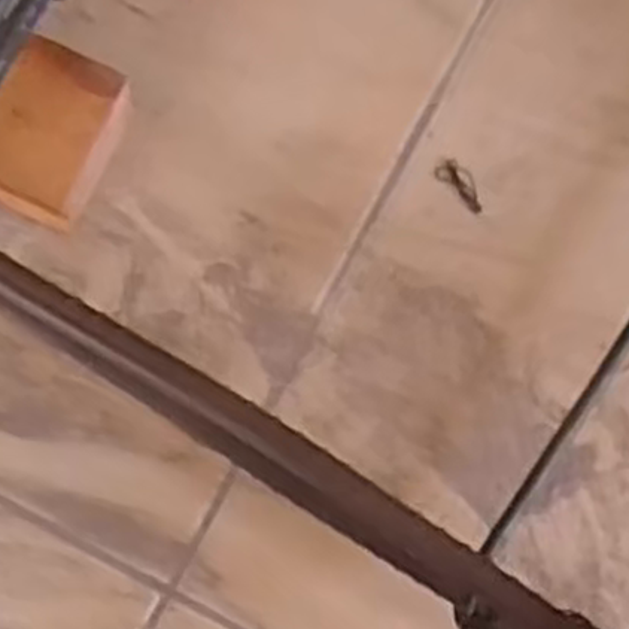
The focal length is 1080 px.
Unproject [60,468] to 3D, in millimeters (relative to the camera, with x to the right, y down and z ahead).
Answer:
(-102, 61, 422)

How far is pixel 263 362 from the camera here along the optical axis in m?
0.442

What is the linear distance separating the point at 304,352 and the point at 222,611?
0.362 ft

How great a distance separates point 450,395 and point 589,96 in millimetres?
137

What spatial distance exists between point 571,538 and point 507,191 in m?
0.144

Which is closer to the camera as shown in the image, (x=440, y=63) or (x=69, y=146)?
(x=69, y=146)

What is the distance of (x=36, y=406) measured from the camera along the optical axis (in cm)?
42.4

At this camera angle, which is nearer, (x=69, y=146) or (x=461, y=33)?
(x=69, y=146)

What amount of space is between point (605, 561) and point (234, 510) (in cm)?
15.0

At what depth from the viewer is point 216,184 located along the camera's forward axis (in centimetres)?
45.7

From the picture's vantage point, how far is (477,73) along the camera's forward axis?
0.479m

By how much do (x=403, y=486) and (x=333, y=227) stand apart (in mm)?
110

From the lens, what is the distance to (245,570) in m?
0.426

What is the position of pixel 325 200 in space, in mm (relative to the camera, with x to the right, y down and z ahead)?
(4, -46, 460)

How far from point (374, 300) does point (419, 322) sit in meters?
0.020

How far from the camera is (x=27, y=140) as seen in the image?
0.411 metres

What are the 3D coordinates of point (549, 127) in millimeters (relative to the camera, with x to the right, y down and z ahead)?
(94, -75, 477)

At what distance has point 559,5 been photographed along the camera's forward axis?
487 mm

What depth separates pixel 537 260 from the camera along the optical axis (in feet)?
1.528

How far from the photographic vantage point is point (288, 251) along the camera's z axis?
45.4 cm

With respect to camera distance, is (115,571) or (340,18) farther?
(340,18)
